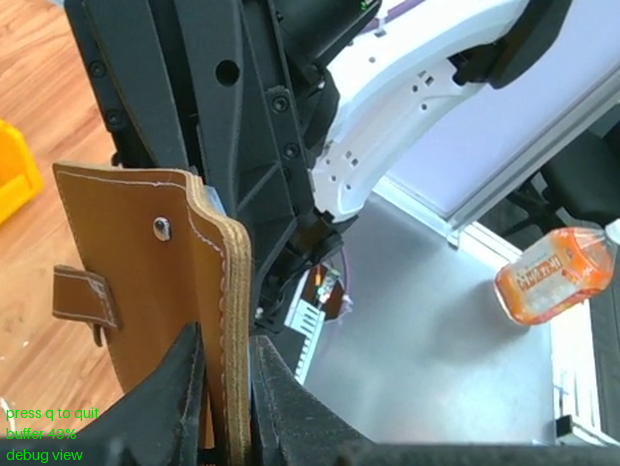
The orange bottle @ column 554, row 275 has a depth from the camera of 86.1 centimeters.
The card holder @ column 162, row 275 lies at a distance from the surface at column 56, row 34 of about 77.8 centimeters.
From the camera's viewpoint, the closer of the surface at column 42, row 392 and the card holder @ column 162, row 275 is the card holder @ column 162, row 275.
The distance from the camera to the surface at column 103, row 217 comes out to 15.8 centimeters.
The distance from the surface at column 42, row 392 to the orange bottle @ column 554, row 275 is 70.1 centimeters.
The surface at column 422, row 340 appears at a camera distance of 80.2 centimeters.
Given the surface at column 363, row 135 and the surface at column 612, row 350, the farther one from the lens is the surface at column 612, row 350.
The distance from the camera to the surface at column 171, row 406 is 9.0 centimeters.
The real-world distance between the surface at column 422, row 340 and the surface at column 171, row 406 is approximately 74.3 centimeters.
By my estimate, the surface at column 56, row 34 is 79.2 centimeters from the camera.
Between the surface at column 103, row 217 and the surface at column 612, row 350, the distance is 289.3 centimeters.
